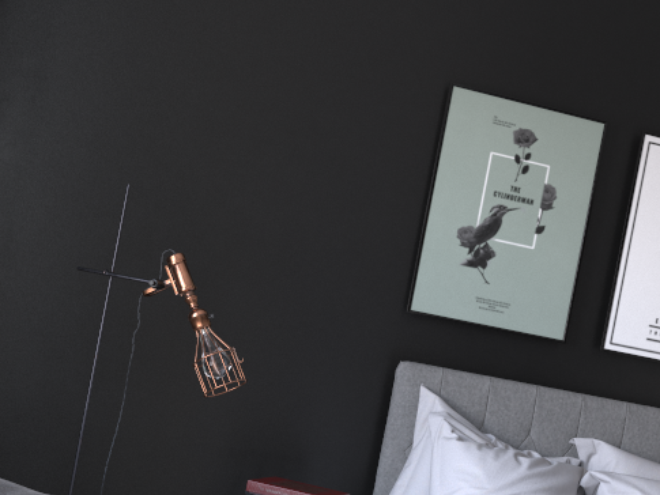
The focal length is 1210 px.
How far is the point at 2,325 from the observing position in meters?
5.33

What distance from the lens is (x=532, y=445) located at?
5.48 metres

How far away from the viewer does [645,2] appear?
5826 mm

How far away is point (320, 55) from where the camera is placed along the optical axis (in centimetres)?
558

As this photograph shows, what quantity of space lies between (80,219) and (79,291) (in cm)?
31

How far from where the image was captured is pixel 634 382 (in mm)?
5755

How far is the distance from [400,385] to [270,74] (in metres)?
1.51

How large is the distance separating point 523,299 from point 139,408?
182cm

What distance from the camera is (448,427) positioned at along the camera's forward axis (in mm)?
5182

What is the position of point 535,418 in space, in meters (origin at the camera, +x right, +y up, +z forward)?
(0.95, -0.79, 5.50)

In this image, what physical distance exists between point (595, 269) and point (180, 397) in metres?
2.05

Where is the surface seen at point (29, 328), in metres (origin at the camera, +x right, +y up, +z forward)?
(-1.29, -0.36, 5.34)

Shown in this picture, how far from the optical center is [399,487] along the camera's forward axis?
5253 millimetres

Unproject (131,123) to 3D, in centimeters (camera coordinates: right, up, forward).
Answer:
(-85, 53, 544)

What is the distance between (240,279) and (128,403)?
734 mm

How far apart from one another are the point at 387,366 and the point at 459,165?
0.99 metres

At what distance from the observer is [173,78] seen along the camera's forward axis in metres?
5.48

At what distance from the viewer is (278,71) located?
18.2ft
